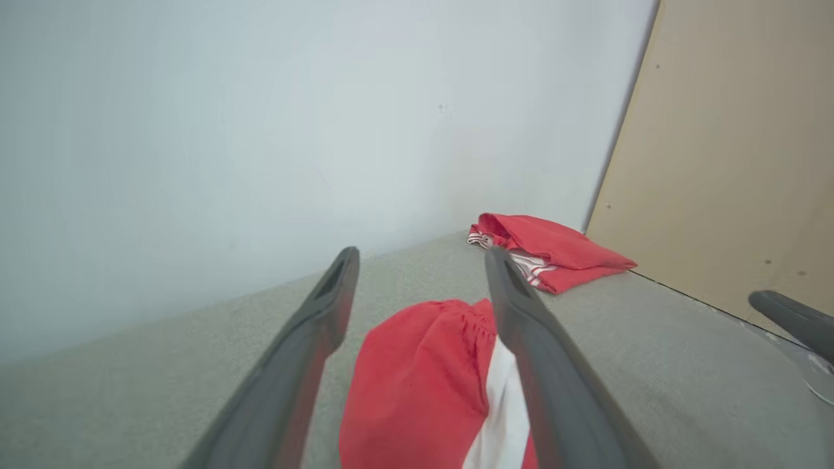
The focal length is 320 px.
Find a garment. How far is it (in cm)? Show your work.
Pixel: (563, 261)
Opposite edges: (475, 223), (598, 278)
Size in pixels = √((598 - 475)² + (278 - 223)²) = 135 px
Actual size ≈ 20.1 cm
Distance = focal length · actual size / size in pixels = 320 · 20.1 / 135 = 47.6 cm
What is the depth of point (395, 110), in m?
0.549
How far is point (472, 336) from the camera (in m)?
0.195
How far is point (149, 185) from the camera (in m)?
0.373
